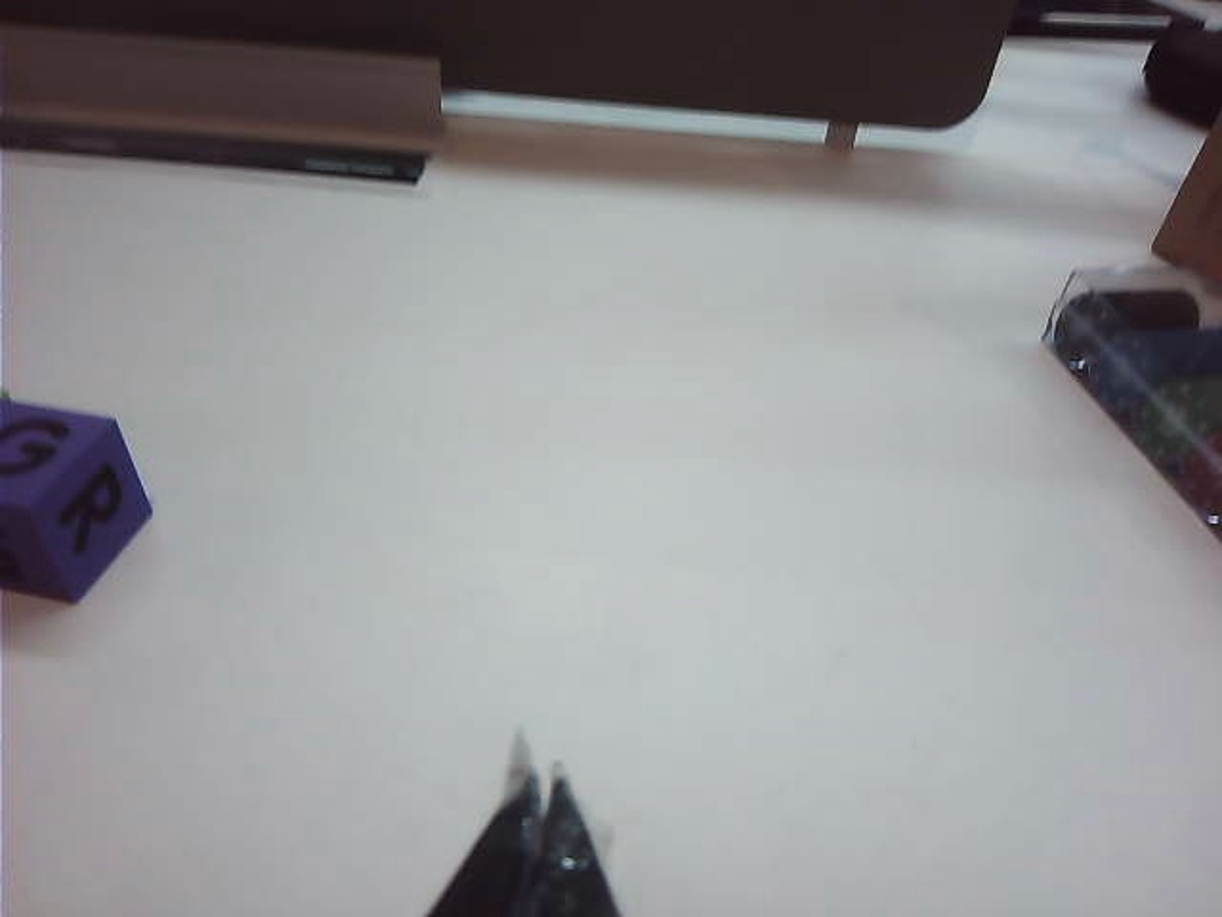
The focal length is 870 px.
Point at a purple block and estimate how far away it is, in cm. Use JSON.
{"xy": [73, 505], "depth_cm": 31.8}
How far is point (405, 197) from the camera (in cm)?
60.6
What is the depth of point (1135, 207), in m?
0.671
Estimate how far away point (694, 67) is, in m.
0.672
